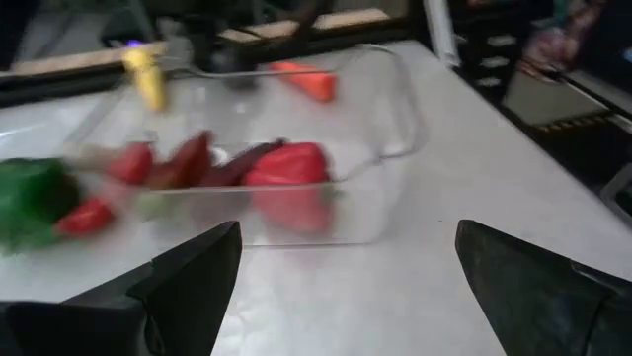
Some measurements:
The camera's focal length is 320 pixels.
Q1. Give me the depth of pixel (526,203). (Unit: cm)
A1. Approximately 29.6 cm

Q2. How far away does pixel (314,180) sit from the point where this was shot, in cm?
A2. Approximately 25.5 cm

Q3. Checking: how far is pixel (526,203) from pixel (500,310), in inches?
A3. Approximately 10.1 in

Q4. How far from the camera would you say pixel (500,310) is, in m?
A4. Approximately 0.084 m

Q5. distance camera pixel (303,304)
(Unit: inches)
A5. Approximately 9.7 in

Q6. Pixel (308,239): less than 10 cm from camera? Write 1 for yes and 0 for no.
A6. 0

